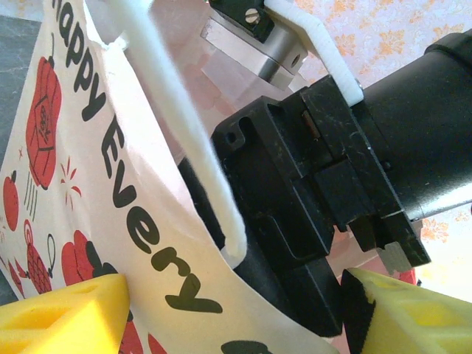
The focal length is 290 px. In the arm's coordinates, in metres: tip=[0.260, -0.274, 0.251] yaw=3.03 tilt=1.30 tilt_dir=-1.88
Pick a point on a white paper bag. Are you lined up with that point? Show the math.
White paper bag: pixel (97, 204)
Spot straight below the gripper: (236, 285)
Offset right in the image ≈ -0.047 m
Offset up in the image ≈ 0.026 m
Image right, in the arm's axes = (cos(yaw), sin(yaw)) = (cos(3.03), sin(3.03)) = (-0.994, 0.111)
Image up, in the arm's axes = (-sin(yaw), cos(yaw)) = (-0.111, -0.994)
Move = offset right · image right + offset up · image up = -0.047 · (-0.994, 0.111) + 0.026 · (-0.111, -0.994) = (0.044, -0.031) m
Target = tip + move = (0.260, -0.274) + (0.044, -0.031) = (0.304, -0.305) m
Distance to move = √(0.044² + (-0.031)²) = 0.054 m
Lined up (within 0.02 m)? 0.054 ≥ 0.02, so no
